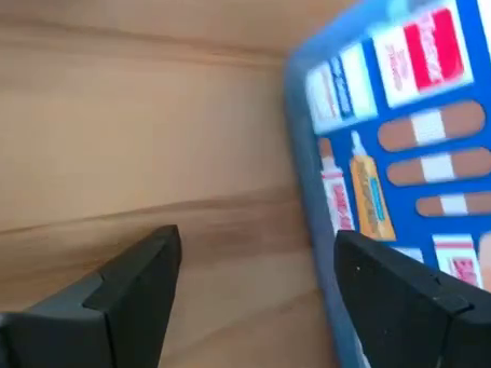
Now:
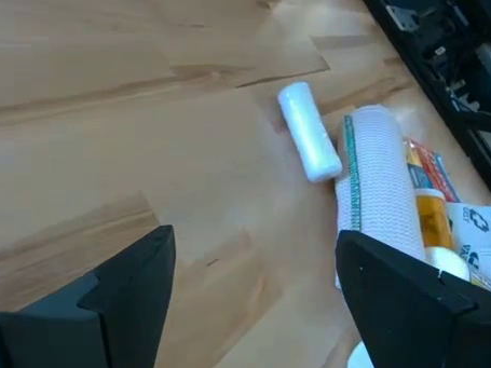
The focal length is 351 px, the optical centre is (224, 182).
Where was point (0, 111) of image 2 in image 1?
[251, 46]
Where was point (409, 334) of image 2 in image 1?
on the gripper
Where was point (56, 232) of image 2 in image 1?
[272, 192]
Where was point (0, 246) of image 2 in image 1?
[228, 189]
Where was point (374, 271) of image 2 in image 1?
on the gripper
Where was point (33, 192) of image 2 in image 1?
[261, 143]
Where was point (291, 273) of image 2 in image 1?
hidden
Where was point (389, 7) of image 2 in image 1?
out of view
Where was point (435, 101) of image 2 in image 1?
out of view
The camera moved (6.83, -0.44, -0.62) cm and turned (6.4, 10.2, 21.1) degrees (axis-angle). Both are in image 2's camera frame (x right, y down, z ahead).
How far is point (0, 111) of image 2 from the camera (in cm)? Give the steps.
Match in image 1: (251, 46)
Lens distortion: small
Without the rotation = (251, 46) rotated by (-6.4, -10.2, -21.1) degrees = (147, 98)
Disparity in x = 147 − 0 = 147 px
Pixels from centre = 147 − 224 = -77 px
Depth = (focal length × move right − pixels from centre × move ahead) / disparity = (351 × 6.83 − (-77) × (-0.62)) / 147 = (2397.33 − 47.74) / 147 = 2349.59 / 147 = 16.0 cm
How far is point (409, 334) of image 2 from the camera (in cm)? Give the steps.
Match in image 1: it moves with the camera, so can't triangulate
Depth by eye ≈ 7.0 cm
